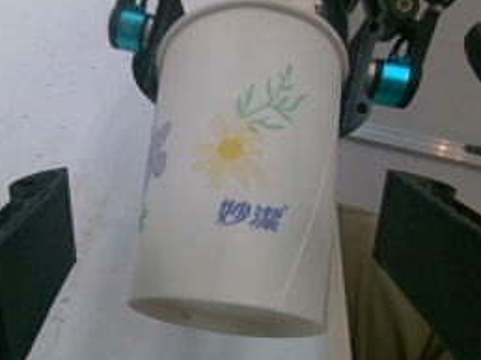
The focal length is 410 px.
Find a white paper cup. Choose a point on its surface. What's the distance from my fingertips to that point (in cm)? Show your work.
Where the fingertips would meet: pixel (223, 214), depth ≈ 11.4 cm
White paper cup: pixel (235, 221), depth ≈ 10.0 cm
Forward = object depth - fingertip depth = 10.0 - 11.4 = -1.4 cm
Right of the fingertips ≈ 0.2 cm
Down from the fingertips ≈ 0.1 cm
Distance = sqrt(forward^2 + right^2 + down^2) = sqrt((-1.4)^2 + 0.2^2 + 0.1^2) = 1.4 cm
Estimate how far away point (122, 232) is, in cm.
25.2
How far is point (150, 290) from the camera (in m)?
0.102
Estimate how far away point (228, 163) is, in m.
0.104
